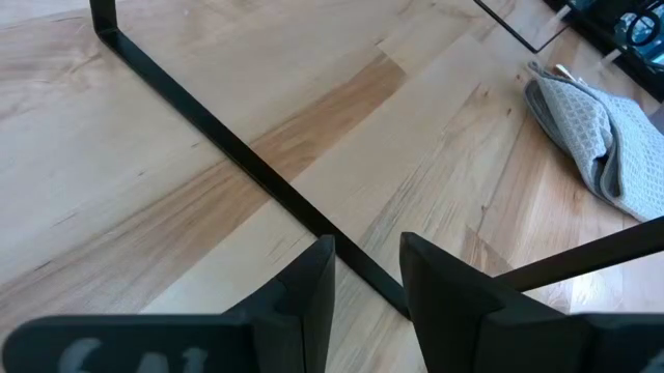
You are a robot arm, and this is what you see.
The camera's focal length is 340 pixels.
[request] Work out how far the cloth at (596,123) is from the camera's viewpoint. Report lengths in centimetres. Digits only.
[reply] 28
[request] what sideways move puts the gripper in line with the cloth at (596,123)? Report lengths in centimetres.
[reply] right 21
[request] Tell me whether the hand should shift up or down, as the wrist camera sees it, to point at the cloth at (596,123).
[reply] up
